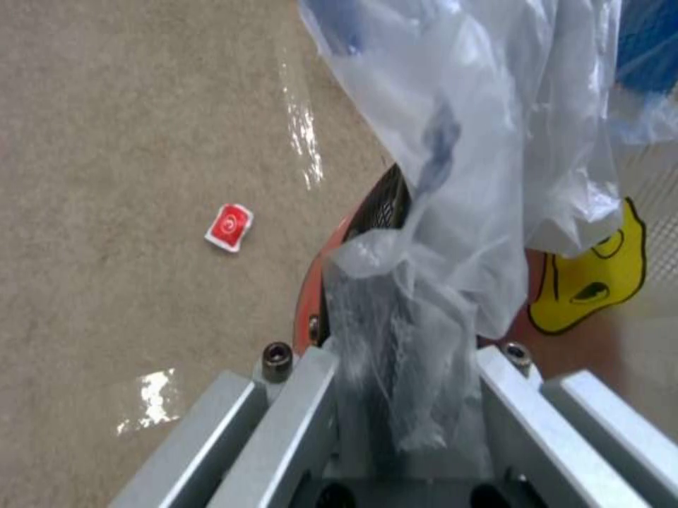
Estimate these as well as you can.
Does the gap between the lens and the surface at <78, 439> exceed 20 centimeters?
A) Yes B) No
A
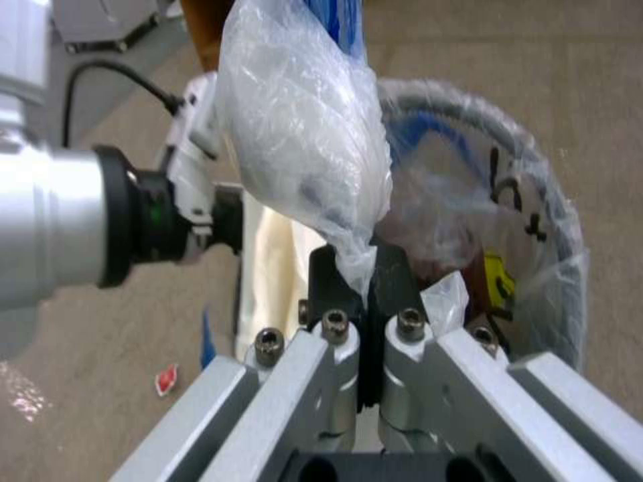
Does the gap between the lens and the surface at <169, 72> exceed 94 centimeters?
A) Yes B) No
A
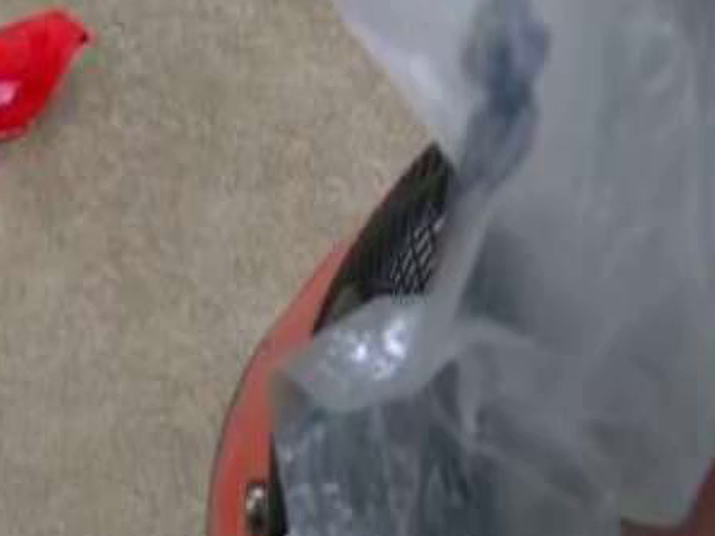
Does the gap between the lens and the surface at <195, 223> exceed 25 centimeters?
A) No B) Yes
B
